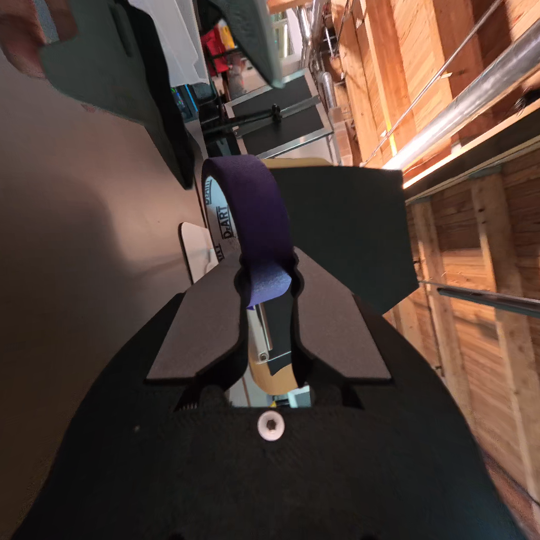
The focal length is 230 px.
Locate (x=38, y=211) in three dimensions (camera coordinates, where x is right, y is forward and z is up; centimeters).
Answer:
(-14.9, 14.6, 3.8)

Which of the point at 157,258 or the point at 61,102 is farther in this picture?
the point at 157,258

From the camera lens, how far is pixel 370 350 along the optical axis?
0.071 m

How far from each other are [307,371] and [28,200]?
19.3 centimetres

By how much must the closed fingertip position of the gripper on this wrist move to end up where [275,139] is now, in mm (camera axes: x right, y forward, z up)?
(19, 595, 417)

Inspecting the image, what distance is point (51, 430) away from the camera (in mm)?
126

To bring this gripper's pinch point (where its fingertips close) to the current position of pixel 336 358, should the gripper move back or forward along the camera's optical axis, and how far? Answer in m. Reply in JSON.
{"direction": "back", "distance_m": 0.084}

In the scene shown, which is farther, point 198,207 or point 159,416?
point 198,207

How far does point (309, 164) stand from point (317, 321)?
33.9 centimetres

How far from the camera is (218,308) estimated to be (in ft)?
0.285

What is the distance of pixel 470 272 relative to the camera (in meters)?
3.311

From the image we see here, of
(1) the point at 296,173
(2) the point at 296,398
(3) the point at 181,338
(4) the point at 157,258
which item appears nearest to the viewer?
(3) the point at 181,338

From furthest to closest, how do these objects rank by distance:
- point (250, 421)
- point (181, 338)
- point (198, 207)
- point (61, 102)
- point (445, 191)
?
1. point (445, 191)
2. point (198, 207)
3. point (61, 102)
4. point (181, 338)
5. point (250, 421)

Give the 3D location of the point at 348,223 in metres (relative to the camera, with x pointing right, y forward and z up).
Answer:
(0.139, 0.403, 0.083)

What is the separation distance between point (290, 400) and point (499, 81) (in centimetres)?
255.8

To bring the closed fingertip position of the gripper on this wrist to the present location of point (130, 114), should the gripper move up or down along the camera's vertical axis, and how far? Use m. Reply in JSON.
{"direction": "up", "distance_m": 0.071}

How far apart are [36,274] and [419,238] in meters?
4.730

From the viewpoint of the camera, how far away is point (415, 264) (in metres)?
4.613

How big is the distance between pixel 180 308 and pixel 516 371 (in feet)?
13.383

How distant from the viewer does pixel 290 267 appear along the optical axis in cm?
12.7

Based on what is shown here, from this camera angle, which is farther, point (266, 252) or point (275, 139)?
point (275, 139)

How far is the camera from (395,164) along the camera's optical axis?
123.11 inches

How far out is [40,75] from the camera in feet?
0.377

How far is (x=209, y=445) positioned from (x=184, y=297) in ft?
0.183

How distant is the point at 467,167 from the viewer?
2272 mm

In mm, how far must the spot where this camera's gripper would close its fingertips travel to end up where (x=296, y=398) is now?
825

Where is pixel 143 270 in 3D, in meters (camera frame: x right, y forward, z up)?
(-0.133, 0.240, -0.001)
